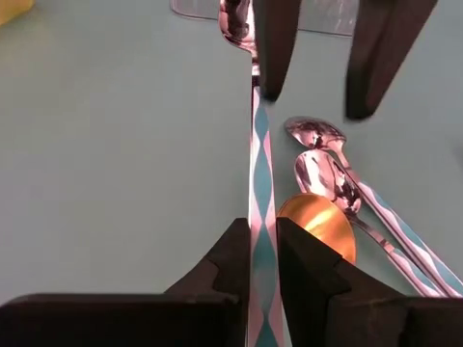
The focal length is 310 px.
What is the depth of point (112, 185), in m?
0.193
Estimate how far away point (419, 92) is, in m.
0.291
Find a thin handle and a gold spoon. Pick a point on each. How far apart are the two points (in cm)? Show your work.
Thin handle: pixel (422, 254), depth ≈ 17.8 cm
Gold spoon: pixel (309, 208), depth ≈ 16.1 cm
Offset across the image ≈ 7.6 cm
Depth offset = 17.8 - 16.1 = 1.7 cm
Distance = √(offset across the image² + depth offset²) = √(7.6² + 1.7²) = 7.8 cm
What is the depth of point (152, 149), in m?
0.216
